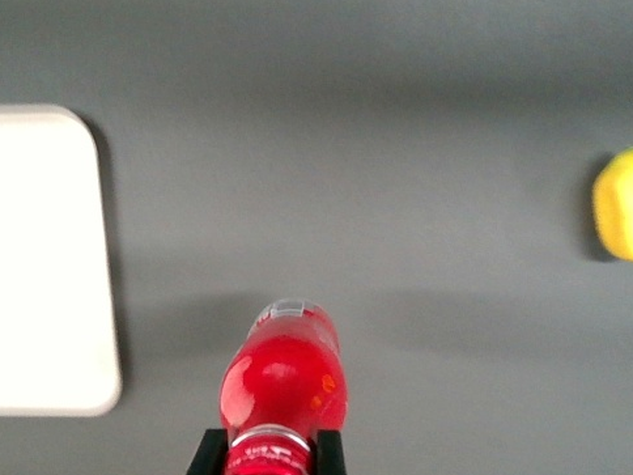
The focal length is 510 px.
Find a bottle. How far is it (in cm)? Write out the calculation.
Location: (283, 386)
Opposite edges: (223, 424), (339, 428)
Size in pixels = √((339 − 223)² + (428 − 424)²) = 116 px
Physical size ≈ 4.0 cm
Depth = focal length × physical size / size in pixels = 510 × 4.0 / 116 = 17.6 cm
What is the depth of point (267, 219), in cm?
41.8
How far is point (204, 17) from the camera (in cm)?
38.3
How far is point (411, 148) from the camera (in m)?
0.40
